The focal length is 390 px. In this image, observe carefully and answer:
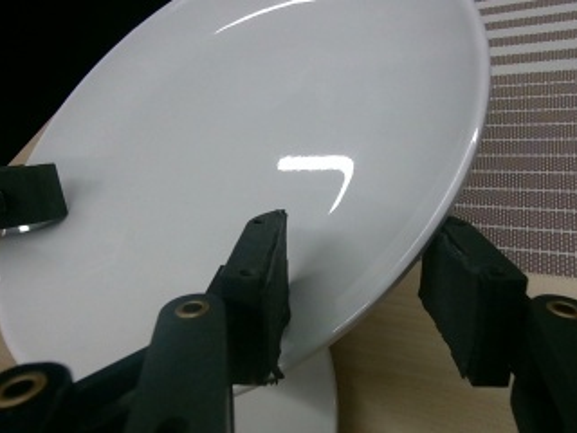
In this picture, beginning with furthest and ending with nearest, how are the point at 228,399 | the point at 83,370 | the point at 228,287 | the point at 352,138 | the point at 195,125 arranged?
1. the point at 195,125
2. the point at 352,138
3. the point at 83,370
4. the point at 228,287
5. the point at 228,399

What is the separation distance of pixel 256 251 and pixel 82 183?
0.140 metres

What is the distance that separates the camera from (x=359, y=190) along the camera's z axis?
0.378 ft

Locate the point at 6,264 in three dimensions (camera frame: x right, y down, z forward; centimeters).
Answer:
(-10.8, 1.8, 16.0)

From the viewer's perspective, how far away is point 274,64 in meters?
0.175

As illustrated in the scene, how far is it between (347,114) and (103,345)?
108mm

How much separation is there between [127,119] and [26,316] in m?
0.102

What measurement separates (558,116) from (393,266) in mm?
208

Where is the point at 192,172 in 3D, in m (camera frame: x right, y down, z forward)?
(-0.041, -0.019, 0.174)

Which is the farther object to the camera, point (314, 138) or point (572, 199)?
point (572, 199)

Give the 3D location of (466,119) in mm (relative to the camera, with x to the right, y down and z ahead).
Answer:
(43, -23, 91)

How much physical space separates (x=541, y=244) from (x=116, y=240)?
0.647 ft

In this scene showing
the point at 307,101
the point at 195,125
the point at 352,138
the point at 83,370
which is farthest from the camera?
the point at 195,125

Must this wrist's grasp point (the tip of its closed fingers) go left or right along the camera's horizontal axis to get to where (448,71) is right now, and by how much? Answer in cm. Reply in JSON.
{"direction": "right", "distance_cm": 2.6}

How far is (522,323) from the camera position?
67 mm

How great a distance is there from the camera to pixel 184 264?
144 millimetres

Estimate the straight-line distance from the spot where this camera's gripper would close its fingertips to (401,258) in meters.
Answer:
0.027

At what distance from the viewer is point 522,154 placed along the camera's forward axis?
217 mm

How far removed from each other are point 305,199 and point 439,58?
0.059m

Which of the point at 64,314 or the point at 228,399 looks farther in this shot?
the point at 64,314

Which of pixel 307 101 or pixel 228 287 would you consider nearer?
pixel 228 287

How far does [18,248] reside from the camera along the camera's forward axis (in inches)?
6.65

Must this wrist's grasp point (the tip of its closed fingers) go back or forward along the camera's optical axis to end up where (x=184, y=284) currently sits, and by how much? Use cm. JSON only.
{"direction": "forward", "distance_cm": 2.4}

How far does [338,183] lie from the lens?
0.410 ft

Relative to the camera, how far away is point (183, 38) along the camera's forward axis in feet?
0.663

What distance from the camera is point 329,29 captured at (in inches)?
6.43

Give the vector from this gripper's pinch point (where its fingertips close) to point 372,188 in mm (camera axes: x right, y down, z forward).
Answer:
(6, -14, 0)
